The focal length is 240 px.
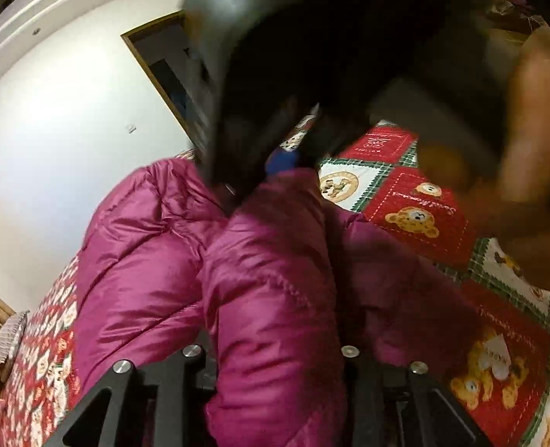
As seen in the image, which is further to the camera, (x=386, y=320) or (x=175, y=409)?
(x=386, y=320)

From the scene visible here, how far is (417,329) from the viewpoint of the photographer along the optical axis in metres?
0.090

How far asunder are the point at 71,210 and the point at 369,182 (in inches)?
92.64

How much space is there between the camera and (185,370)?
0.064m

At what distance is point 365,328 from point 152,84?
8.672ft

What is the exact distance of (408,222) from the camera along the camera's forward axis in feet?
0.527

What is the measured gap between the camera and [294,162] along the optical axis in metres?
0.138

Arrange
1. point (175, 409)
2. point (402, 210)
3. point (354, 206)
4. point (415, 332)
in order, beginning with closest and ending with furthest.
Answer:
point (175, 409), point (415, 332), point (402, 210), point (354, 206)

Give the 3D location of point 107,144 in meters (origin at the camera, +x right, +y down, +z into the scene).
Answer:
(-1.545, -0.782, 1.725)

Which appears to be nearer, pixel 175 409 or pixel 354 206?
pixel 175 409

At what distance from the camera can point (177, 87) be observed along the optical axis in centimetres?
339.2

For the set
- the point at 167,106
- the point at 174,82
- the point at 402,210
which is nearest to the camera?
the point at 402,210

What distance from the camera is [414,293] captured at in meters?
0.102

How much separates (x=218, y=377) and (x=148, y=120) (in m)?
2.494

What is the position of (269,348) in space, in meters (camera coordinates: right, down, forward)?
(-0.002, 0.036, 0.062)

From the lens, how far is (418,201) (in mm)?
170

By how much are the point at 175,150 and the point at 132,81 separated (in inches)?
35.86

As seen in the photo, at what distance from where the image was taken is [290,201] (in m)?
0.105

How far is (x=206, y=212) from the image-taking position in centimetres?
16.0

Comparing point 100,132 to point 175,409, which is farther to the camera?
point 100,132

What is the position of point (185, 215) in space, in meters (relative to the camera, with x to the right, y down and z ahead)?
(-0.062, -0.006, 0.158)

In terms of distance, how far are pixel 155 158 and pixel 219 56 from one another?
2.414m

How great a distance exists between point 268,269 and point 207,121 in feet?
0.171
